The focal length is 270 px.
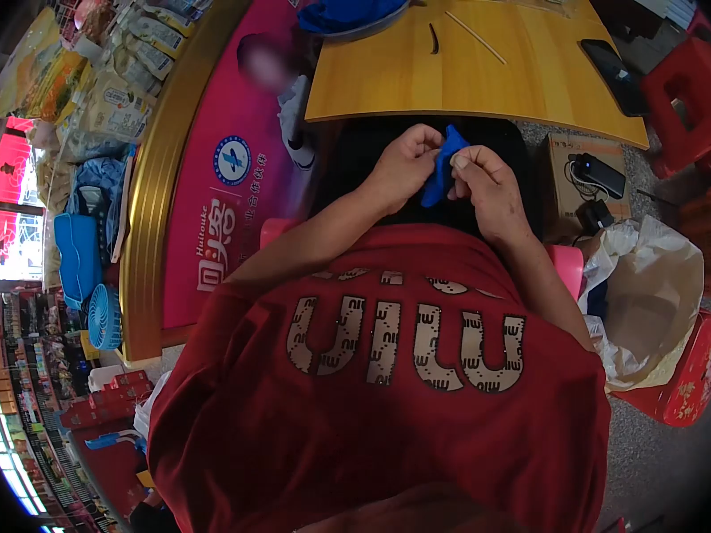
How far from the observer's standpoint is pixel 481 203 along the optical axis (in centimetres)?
23.5

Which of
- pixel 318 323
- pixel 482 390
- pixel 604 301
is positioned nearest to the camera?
pixel 482 390

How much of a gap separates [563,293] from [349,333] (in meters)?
0.229

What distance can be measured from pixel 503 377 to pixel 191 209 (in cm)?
44.9

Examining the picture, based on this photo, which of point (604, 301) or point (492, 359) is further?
point (604, 301)

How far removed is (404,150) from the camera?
0.261 meters

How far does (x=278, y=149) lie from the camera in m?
0.529

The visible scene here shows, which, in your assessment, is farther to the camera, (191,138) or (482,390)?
(191,138)

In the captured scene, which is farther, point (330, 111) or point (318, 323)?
point (330, 111)

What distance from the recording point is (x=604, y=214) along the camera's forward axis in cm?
46.5

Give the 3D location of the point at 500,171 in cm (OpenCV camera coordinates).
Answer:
(14.1, -9.1, 22.8)

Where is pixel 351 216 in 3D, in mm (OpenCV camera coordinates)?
(-5, -50, 271)

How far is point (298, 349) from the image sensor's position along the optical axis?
164 mm

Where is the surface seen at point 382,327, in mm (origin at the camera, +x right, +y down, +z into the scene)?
(17, 39, 170)

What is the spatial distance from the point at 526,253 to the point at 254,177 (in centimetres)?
47.6

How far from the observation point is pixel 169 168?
30.1cm

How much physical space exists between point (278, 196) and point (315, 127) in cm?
21.3

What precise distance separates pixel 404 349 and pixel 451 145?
0.219 meters

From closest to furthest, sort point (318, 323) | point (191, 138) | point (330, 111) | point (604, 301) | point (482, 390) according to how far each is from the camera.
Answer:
point (482, 390) → point (318, 323) → point (191, 138) → point (330, 111) → point (604, 301)

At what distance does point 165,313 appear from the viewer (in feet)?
1.146

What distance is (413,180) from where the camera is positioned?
0.867 feet

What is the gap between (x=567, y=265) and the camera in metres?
0.268

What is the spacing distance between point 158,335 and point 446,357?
402 millimetres
